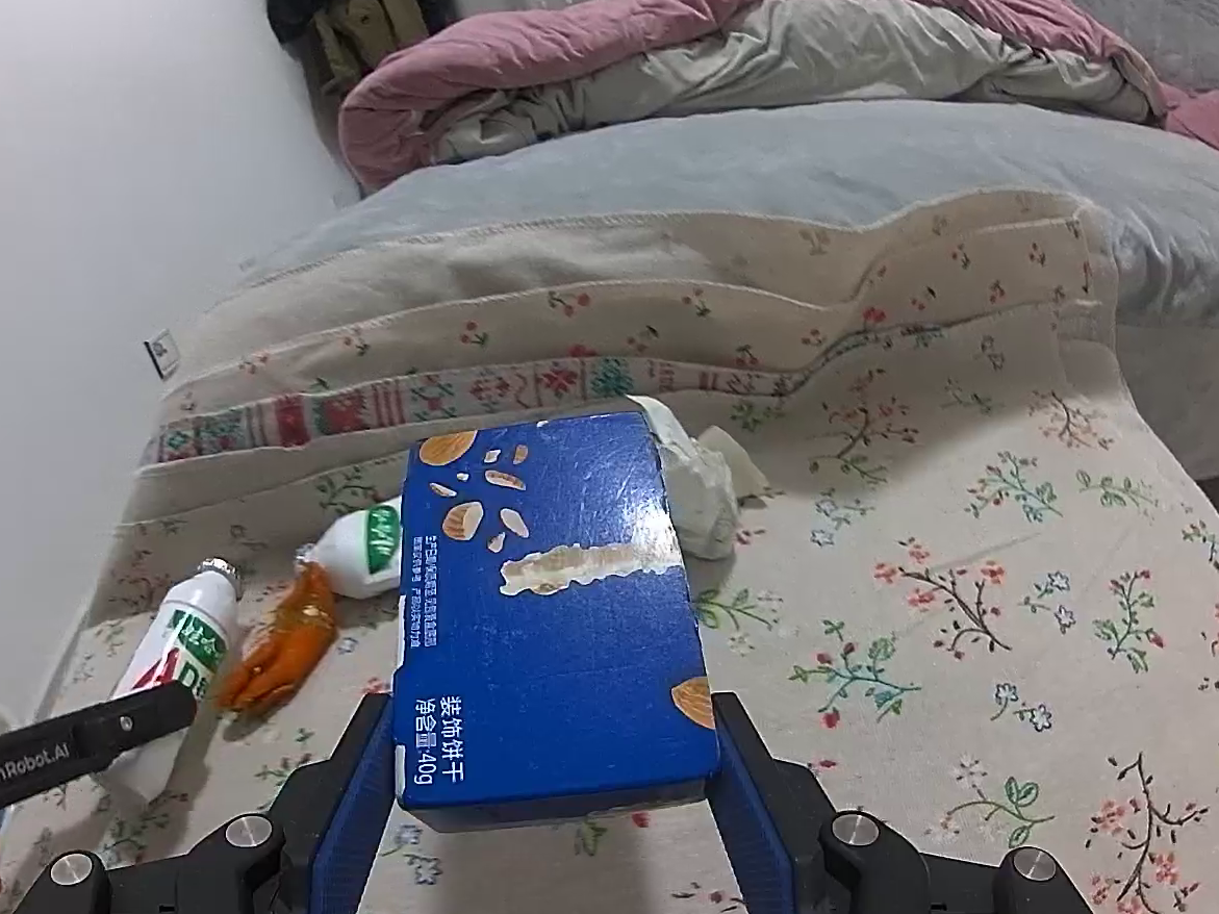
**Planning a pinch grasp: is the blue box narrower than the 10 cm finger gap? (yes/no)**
Yes

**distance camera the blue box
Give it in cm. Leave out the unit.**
11.0

